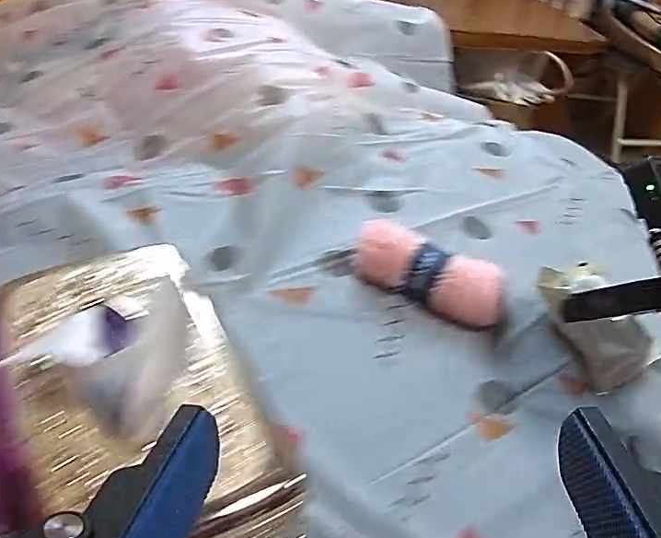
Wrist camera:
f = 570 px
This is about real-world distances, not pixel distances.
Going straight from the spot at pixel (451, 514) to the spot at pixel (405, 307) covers eighteen centimetres.
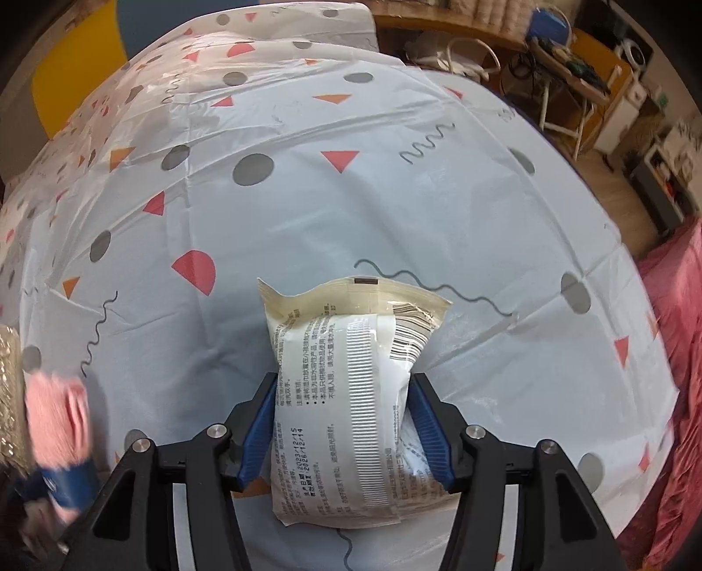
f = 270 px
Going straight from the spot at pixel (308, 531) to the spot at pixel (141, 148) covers thirty-three centimetres.
